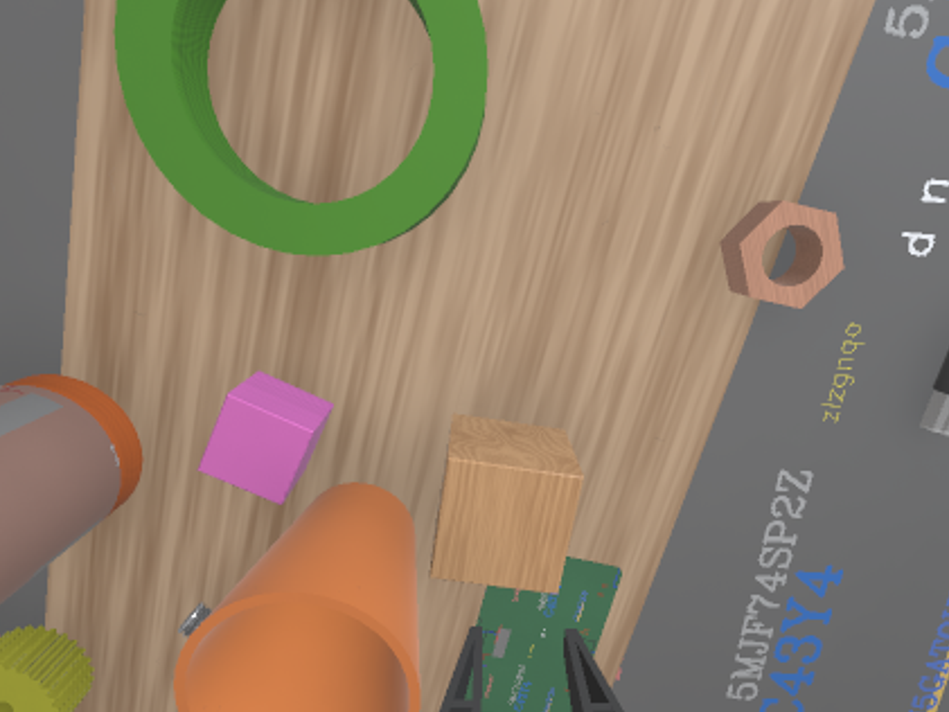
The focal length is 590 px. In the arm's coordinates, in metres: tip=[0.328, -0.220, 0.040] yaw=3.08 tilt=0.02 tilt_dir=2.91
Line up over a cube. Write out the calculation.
Cube: pixel (506, 505)
Going straight down, the gripper lands at: (508, 503)
Offset right in the picture ≈ -0.001 m
Offset up in the picture ≈ 0.000 m
Picture right, in the arm's axes = (cos(yaw), sin(yaw)) = (cos(3.08), sin(3.08)) = (-0.998, 0.062)
Picture up, in the arm's axes = (-sin(yaw), cos(yaw)) = (-0.062, -0.998)
Move = offset right · picture right + offset up · picture up = -0.001 · (-0.998, 0.062) + 0.000 · (-0.062, -0.998) = (0.001, 0.000) m
New position = tip + move = (0.328, -0.220) + (0.001, 0.000) = (0.329, -0.220) m
Distance to move = √(0.001² + 0.000²) = 0.001 m
Lined up before moving (within 0.02 m)? 0.001 < 0.02, so yes
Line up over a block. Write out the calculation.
Block: pixel (264, 435)
Going straight down, the gripper lands at: (508, 503)
Offset right in the picture ≈ -0.081 m
Offset up in the picture ≈ 0.017 m
Picture right, in the arm's axes = (cos(yaw), sin(yaw)) = (cos(3.08), sin(3.08)) = (-0.998, 0.062)
Picture up, in the arm's axes = (-sin(yaw), cos(yaw)) = (-0.062, -0.998)
Move = offset right · picture right + offset up · picture up = -0.081 · (-0.998, 0.062) + 0.017 · (-0.062, -0.998) = (0.080, -0.022) m
New position = tip + move = (0.328, -0.220) + (0.080, -0.022) = (0.408, -0.242) m
Distance to move = √(0.080² + (-0.022)²) = 0.083 m
Lined up before moving (within 0.02 m)? 0.083 ≥ 0.02, so no
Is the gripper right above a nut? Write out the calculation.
Nut: pixel (805, 264)
Going straight down, the gripper lands at: (508, 503)
Offset right in the picture ≈ 0.102 m
Offset up in the picture ≈ 0.076 m
Picture right, in the arm's axes = (cos(yaw), sin(yaw)) = (cos(3.08), sin(3.08)) = (-0.998, 0.062)
Picture up, in the arm's axes = (-sin(yaw), cos(yaw)) = (-0.062, -0.998)
Move = offset right · picture right + offset up · picture up = 0.102 · (-0.998, 0.062) + 0.076 · (-0.062, -0.998) = (-0.107, -0.070) m
New position = tip + move = (0.328, -0.220) + (-0.107, -0.070) = (0.221, -0.290) m
Distance to move = √((-0.107)² + (-0.070)²) = 0.128 m
Lined up (within 0.02 m)? 0.128 ≥ 0.02, so no
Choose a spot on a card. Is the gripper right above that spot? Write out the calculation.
Card: pixel (537, 641)
Going straight down, the gripper lands at: (508, 503)
Offset right in the picture ≈ 0.018 m
Offset up in the picture ≈ -0.087 m
Picture right, in the arm's axes = (cos(yaw), sin(yaw)) = (cos(3.08), sin(3.08)) = (-0.998, 0.062)
Picture up, in the arm's axes = (-sin(yaw), cos(yaw)) = (-0.062, -0.998)
Move = offset right · picture right + offset up · picture up = 0.018 · (-0.998, 0.062) + (-0.087) · (-0.062, -0.998) = (-0.013, 0.088) m
New position = tip + move = (0.328, -0.220) + (-0.013, 0.088) = (0.315, -0.132) m
Distance to move = √((-0.013)² + 0.088²) = 0.089 m
Lined up (within 0.02 m)? 0.089 ≥ 0.02, so no
